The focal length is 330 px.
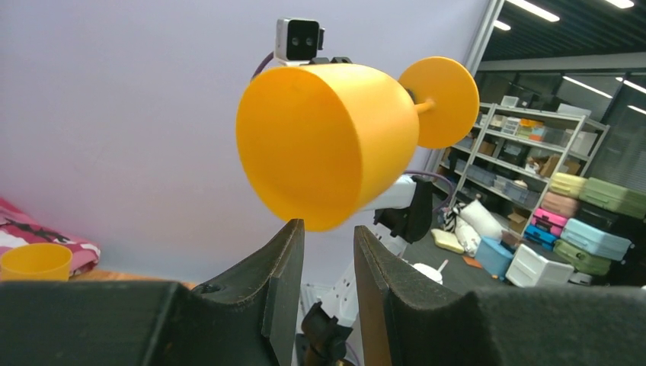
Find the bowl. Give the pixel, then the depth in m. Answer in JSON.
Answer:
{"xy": [327, 145], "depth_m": 0.139}

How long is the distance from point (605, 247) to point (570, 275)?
0.42 metres

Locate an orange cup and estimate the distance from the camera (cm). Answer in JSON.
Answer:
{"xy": [34, 261], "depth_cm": 51.1}

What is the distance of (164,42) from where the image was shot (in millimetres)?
689

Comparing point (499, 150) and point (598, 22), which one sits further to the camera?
point (499, 150)

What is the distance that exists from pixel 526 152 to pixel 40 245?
198.16 inches

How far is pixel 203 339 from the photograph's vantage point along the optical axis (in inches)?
1.69

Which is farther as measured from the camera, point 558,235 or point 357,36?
point 558,235

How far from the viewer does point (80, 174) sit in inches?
29.29

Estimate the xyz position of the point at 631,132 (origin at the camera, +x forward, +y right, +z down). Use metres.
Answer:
(3.699, 3.450, -0.615)

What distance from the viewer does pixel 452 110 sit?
26.0 centimetres

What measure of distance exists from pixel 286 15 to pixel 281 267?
0.75 metres

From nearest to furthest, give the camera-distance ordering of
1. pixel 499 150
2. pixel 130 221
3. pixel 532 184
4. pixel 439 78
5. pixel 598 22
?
pixel 439 78, pixel 130 221, pixel 598 22, pixel 532 184, pixel 499 150

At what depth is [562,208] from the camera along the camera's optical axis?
365.5 centimetres

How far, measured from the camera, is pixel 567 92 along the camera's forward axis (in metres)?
4.31

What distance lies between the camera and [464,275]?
3.55 meters

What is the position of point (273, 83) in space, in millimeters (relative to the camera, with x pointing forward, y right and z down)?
(147, -25, -46)

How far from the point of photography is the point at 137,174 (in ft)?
2.51

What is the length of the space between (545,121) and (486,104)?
1.19 metres
